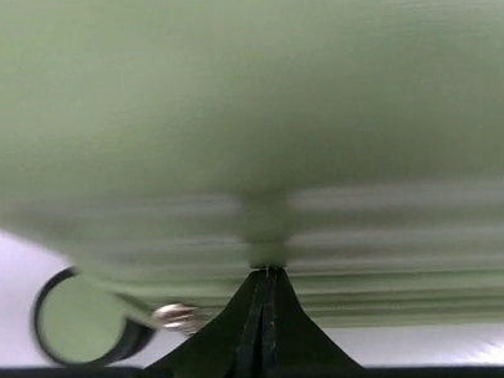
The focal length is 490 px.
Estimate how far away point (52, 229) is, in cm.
11.4
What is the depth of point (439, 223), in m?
0.114
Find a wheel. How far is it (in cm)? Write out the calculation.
Pixel: (82, 327)
Edges: (36, 299), (128, 356)
Size in pixels = sqrt((128 - 36)^2 + (356 - 299)^2) = 108 px
Physical size ≈ 5.8 cm
Depth = focal length * physical size / size in pixels = 490 * 5.8 / 108 = 26.3 cm
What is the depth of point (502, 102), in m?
0.081
